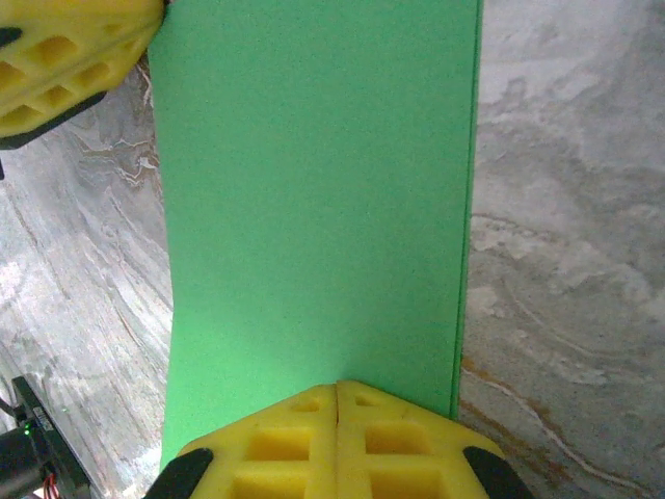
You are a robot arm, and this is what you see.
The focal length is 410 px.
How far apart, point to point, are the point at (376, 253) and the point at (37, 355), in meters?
0.399 m

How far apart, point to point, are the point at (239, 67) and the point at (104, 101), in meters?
0.082 m

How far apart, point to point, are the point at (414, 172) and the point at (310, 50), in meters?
0.033 m

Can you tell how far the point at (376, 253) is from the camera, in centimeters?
7.8 cm

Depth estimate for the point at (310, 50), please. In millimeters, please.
79 mm

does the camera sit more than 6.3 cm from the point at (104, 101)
yes

